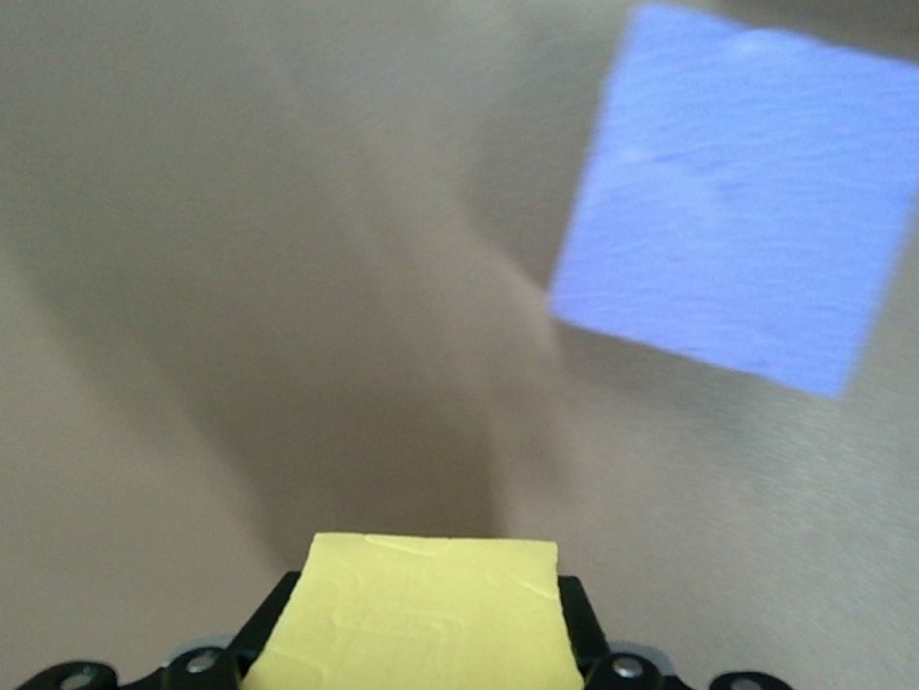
how wide would u say the purple block at (760, 192) is
2.3 in

What's the distance from my viewpoint to the purple block at (760, 192)?
4.5 in

Find the depth of the yellow block at (417, 632).
5.0 in

